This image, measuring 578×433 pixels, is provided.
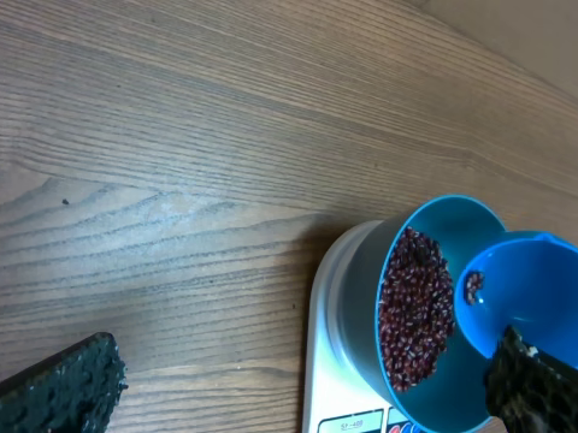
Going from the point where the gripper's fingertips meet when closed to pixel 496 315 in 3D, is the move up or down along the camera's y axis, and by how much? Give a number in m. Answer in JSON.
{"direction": "down", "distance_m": 0.034}

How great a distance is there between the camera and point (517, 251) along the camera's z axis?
239mm

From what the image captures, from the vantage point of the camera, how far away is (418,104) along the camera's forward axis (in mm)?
421

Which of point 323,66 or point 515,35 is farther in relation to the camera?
point 515,35

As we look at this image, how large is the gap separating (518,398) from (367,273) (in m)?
0.168

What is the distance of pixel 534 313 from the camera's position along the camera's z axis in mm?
245

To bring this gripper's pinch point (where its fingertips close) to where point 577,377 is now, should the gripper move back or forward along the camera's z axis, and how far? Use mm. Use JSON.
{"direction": "back", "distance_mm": 26}

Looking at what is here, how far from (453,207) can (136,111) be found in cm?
23.9

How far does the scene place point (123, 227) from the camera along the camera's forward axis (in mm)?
263

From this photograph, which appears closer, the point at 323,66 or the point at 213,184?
the point at 213,184

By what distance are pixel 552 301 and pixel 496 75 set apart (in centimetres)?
38.4

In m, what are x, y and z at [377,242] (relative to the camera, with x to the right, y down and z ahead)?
(0.060, 0.018, 0.261)

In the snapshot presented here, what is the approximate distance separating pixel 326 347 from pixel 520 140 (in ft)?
1.381

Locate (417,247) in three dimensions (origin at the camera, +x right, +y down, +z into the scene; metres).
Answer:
(0.108, 0.026, 0.324)

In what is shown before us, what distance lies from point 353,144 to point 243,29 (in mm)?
138

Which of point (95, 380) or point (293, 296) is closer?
point (95, 380)

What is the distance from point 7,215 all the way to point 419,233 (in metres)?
0.289

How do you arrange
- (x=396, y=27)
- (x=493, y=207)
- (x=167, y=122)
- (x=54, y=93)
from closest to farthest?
(x=54, y=93) < (x=167, y=122) < (x=396, y=27) < (x=493, y=207)

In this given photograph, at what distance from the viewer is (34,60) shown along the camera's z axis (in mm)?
247

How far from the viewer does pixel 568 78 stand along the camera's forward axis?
1.862 feet

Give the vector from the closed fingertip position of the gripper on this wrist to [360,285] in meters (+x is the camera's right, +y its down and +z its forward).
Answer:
(0.043, 0.012, 0.162)

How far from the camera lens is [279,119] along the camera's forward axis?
330mm

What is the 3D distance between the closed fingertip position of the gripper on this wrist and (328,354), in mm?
225

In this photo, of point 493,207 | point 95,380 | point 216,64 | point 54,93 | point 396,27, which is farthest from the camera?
point 493,207

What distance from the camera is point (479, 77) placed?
0.486m

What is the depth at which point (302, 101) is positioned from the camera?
34.4 cm

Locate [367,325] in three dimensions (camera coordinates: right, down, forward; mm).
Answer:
(49, 67, 238)
